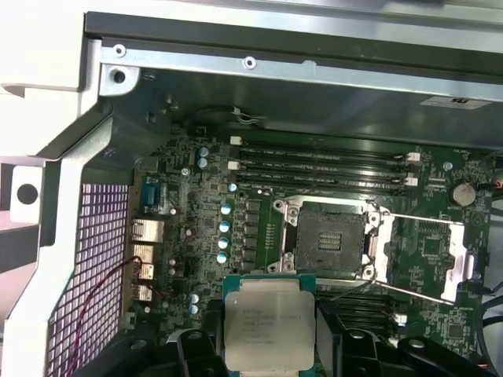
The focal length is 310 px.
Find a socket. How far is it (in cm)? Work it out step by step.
Location: (326, 239)
Edges: (297, 241), (363, 246)
Size in pixels = √((363 - 297)² + (246 - 241)²) = 66 px
True size ≈ 5.8 cm
Depth = focal length · true size / size in pixels = 310 · 5.8 / 66 = 27.2 cm
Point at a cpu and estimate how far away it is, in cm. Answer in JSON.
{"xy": [269, 320], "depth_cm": 14.8}
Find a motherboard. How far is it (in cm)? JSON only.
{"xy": [197, 236], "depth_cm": 27.1}
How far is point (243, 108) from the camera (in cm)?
22.0
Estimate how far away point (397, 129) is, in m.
0.23
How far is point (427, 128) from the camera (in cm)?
22.2
